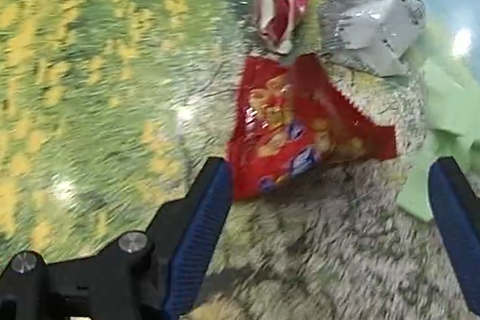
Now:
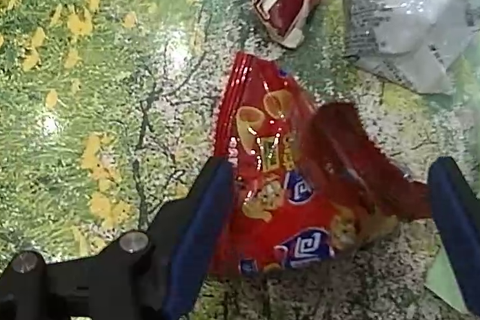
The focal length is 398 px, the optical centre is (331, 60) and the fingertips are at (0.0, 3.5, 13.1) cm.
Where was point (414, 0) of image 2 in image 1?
[367, 10]
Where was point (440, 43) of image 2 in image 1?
[390, 37]
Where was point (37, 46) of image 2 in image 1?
[97, 68]
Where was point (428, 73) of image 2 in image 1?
[384, 61]
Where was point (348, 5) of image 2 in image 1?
[321, 20]
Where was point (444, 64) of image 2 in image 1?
[396, 53]
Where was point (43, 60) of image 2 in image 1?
[103, 77]
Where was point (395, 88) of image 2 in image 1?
[362, 75]
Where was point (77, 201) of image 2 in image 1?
[140, 164]
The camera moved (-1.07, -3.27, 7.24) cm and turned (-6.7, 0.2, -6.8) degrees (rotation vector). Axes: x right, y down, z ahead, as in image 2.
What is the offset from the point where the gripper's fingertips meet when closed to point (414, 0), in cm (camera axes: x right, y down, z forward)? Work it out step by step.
Match in image 1: (367, 10)
Lens distortion: small
Corrected for the turn = (367, 10) rotated by (6.7, -0.2, 6.8) degrees = (375, -33)
Disparity in x = 375 − 414 = -39 px
Pixels from centre = 375 − 331 = 44 px
Depth = (focal length × move right − pixels from centre × move ahead) / disparity = (398 × (-1.07) − 44 × 7.24) / (-39) = (-425.86 − 318.56) / (-39) = -744.42 / (-39) = 19.1 cm
Right of the camera = (x − centre x) × depth / focal length = (414 − 331) × 19.1 / 398 = 4.0 cm
Down from the camera = (y − centre y) × depth / focal length = (0 − 60) × 19.1 / 398 = -2.9 cm
Offset = (right, down, depth) − fingertips = (4.0, -2.9, 19.1) − (0.0, 3.5, 13.1) = (4.0, -6.4, 6.0) cm
Is that point where the fingertips would close? no
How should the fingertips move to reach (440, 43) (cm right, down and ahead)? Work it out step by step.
Match in image 1: (390, 37)
Lens distortion: small
Corrected for the turn = (390, 37) rotated by (6.7, -0.2, 6.8) degrees = (394, -3)
Disparity in x = 394 − 440 = -46 px
Pixels from centre = 394 − 331 = 63 px
Depth = (focal length × move right − pixels from centre × move ahead) / disparity = (398 × (-1.07) − 63 × 7.24) / (-46) = (-425.86 − 456.12) / (-46) = -881.98 / (-46) = 19.2 cm
Right of the camera = (x − centre x) × depth / focal length = (440 − 331) × 19.2 / 398 = 5.3 cm
Down from the camera = (y − centre y) × depth / focal length = (43 − 60) × 19.2 / 398 = -0.8 cm
Offset = (right, down, depth) − fingertips = (5.3, -0.8, 19.2) − (0.0, 3.5, 13.1) = (5.3, -4.3, 6.1) cm
Is that point where the fingertips would close? no
